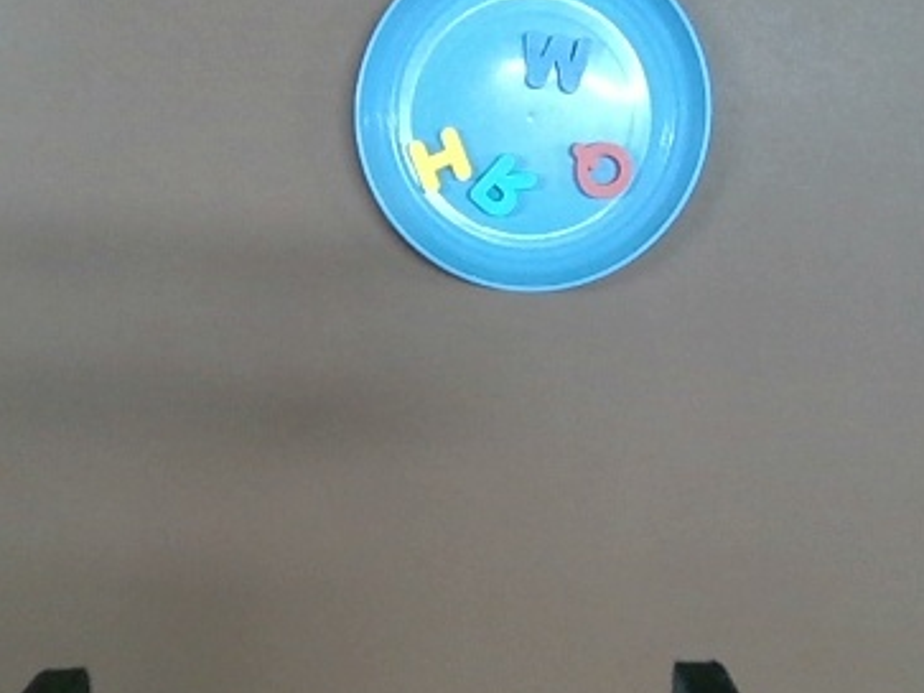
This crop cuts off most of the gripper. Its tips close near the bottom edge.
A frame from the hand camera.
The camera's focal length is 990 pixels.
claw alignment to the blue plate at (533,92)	2.4 in right, 5.6 in up
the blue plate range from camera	22.2 in
